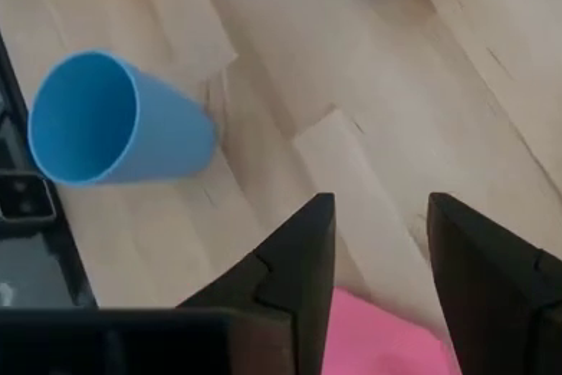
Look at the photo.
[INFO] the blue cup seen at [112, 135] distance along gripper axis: 21 centimetres
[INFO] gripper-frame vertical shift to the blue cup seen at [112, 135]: Down by 6 centimetres
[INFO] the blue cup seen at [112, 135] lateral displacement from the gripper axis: Left by 17 centimetres
